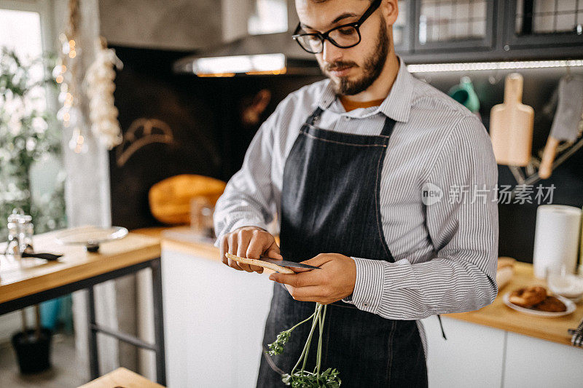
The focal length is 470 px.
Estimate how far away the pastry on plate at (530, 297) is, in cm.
155.9
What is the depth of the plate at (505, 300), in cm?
152.5
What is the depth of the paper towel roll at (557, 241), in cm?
176.2
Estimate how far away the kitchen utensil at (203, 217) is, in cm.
237.3
